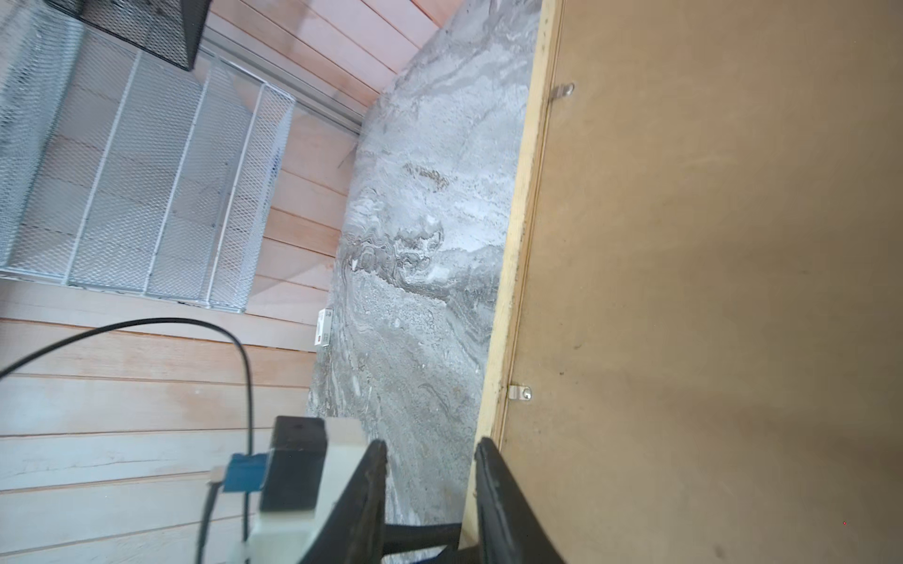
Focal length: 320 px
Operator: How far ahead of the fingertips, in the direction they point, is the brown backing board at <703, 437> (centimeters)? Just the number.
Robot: 2.4
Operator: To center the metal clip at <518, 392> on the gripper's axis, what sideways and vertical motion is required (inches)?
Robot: right 2.3, down 2.6
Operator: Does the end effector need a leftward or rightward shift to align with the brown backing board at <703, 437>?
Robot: right
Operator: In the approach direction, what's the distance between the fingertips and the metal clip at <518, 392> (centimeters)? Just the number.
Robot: 8.7
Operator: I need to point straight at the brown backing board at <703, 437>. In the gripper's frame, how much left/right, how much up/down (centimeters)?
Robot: right 11.3, down 2.5
